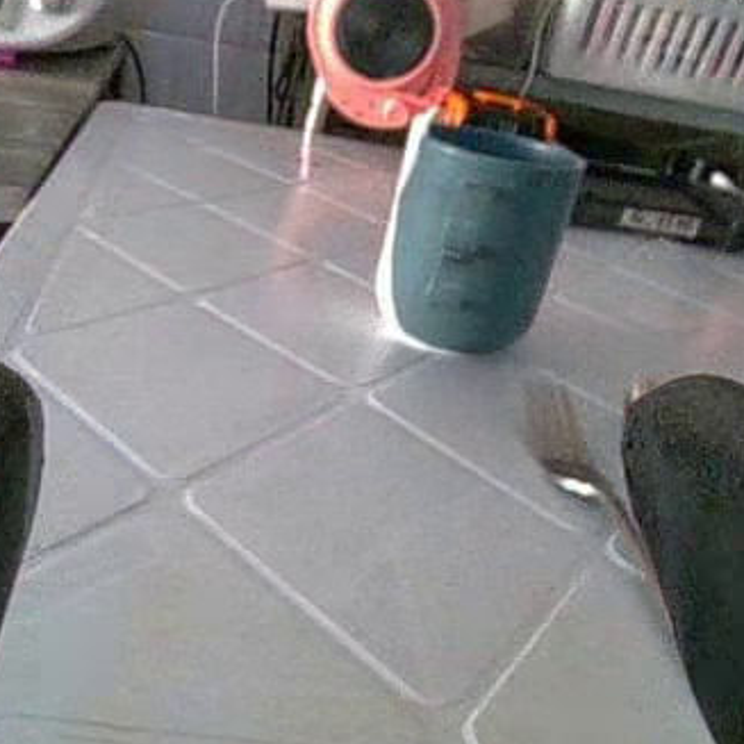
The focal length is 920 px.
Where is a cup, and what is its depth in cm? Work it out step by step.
Location: (483, 199)
Endpoints: (392, 222), (553, 260)
Span in pixels = √((553 − 392)² + (260 − 222)²) = 165 px
Real span ≈ 7.0 cm
Distance from the camera = focal length × real span ÷ span in pixels = 920 × 7.0 ÷ 165 = 39.0 cm
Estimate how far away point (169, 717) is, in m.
0.20
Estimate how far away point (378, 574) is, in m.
0.25
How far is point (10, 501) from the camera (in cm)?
9.0
